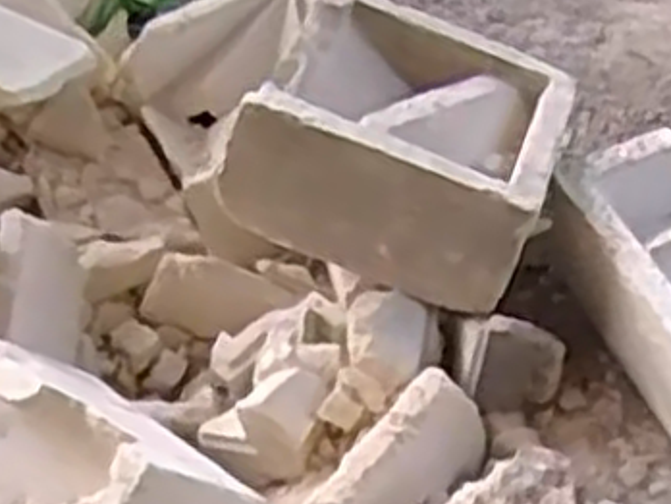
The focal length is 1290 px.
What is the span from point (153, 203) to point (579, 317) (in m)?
0.362

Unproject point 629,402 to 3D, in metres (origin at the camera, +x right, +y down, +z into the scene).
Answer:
(0.197, 0.101, 0.852)

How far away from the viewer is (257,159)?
0.829 metres

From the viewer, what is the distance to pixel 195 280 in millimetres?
955

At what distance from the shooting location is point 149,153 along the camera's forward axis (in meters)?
1.094

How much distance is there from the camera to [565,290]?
911 mm

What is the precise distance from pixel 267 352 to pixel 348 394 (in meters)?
0.074

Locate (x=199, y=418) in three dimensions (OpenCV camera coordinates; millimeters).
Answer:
(-85, 107, 868)

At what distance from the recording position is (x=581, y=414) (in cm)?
85.8

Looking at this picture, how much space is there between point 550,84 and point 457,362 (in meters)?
0.215

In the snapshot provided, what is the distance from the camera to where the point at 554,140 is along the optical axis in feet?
2.894

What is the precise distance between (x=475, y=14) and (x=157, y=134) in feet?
0.977

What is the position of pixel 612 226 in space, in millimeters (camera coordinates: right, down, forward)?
(179, -16, 822)

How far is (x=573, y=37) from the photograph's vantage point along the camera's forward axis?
112.0cm

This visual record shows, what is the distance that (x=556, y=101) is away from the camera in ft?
3.008

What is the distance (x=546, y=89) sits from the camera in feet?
3.016
